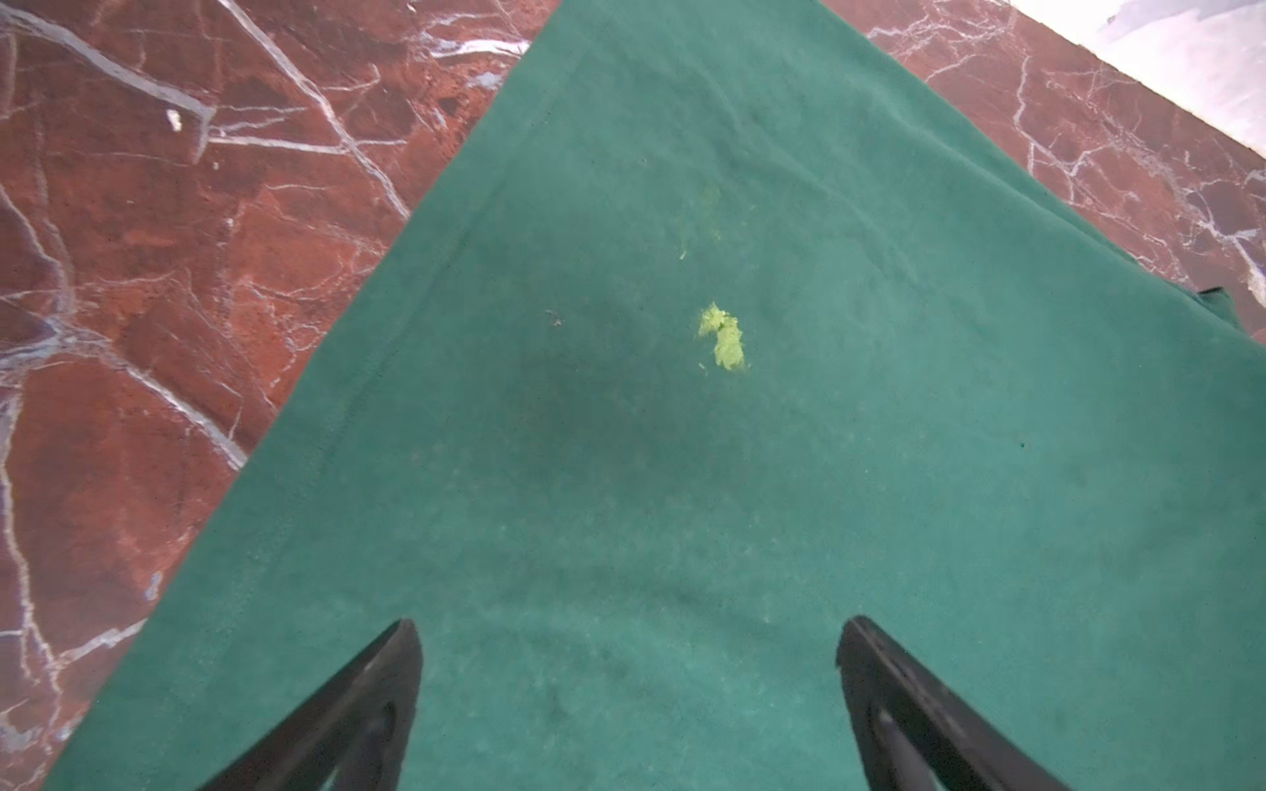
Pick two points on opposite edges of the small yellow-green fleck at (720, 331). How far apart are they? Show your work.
True span ≈ 3.0 cm
Opposite edges: (706, 309), (743, 366)
Span in pixels = √((743 − 706)² + (366 − 309)²) = 68 px
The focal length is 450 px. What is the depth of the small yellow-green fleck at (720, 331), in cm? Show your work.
Depth = focal length × true span ÷ span in pixels = 450 × 3.0 ÷ 68 = 19.9 cm
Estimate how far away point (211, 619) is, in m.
0.149
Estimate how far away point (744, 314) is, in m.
0.209
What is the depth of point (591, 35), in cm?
21.9
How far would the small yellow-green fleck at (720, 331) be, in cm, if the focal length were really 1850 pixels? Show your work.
Depth = focal length × true span ÷ span in pixels = 1850 × 3.0 ÷ 68 = 81.6 cm
